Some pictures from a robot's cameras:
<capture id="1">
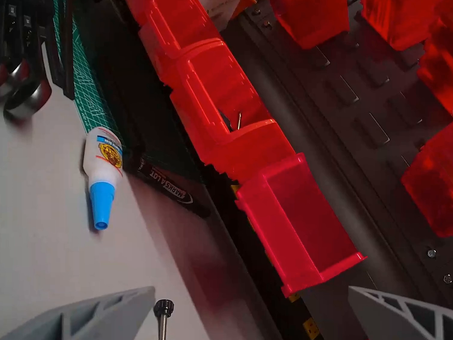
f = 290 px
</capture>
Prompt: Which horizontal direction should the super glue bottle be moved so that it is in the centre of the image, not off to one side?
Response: Right

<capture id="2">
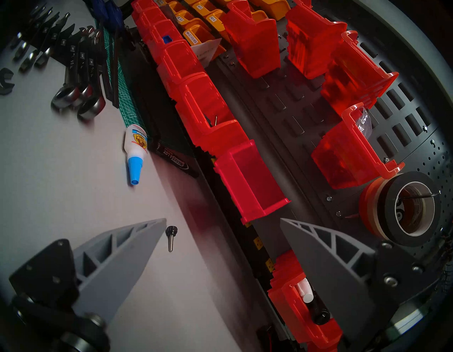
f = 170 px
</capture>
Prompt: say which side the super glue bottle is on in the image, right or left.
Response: Left

